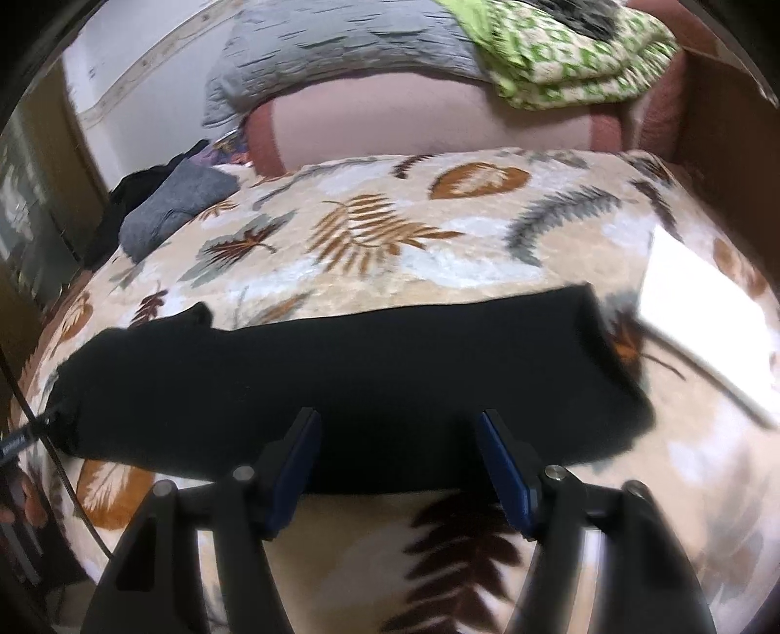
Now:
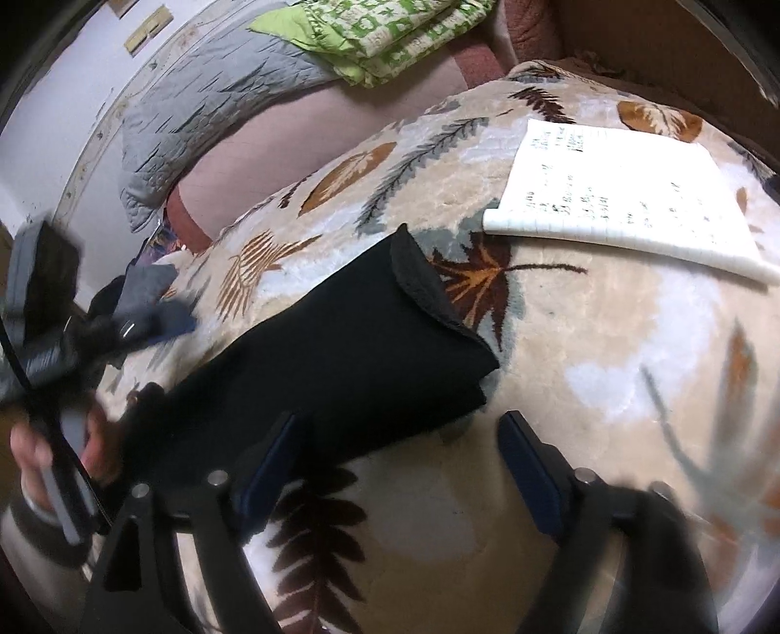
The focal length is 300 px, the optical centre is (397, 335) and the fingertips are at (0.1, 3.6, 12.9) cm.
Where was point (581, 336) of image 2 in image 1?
[677, 422]
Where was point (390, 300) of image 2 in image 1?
[574, 343]
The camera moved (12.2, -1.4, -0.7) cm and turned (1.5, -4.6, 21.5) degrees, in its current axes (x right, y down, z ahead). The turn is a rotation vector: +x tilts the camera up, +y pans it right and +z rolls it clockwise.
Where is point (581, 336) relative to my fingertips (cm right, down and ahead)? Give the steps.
In image 1: (677, 422)
Lens distortion: too large to triangulate
Estimated depth ≈ 11.7 cm
Right of the camera ≈ 8.3 cm
Down from the camera ≈ 0.1 cm
Offset = (right, down, depth) - fingertips = (8.3, 0.1, 11.7) - (0.1, 3.6, 12.9) = (8.2, -3.5, -1.2) cm
If I closed now, would that point be between the fingertips? no
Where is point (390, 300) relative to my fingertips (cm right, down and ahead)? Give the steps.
In image 1: (574, 343)
Lens distortion: too large to triangulate
Estimated depth ≈ 15.0 cm
Right of the camera = (x - centre x) · depth / focal length = (390 - 397) · 15.0 / 300 = -0.3 cm
Down from the camera = (y - centre y) · depth / focal length = (300 - 335) · 15.0 / 300 = -1.8 cm
Offset = (right, down, depth) - fingertips = (-0.3, -1.8, 15.0) - (0.1, 3.6, 12.9) = (-0.4, -5.4, 2.1) cm
If I closed now, would that point be between the fingertips? no
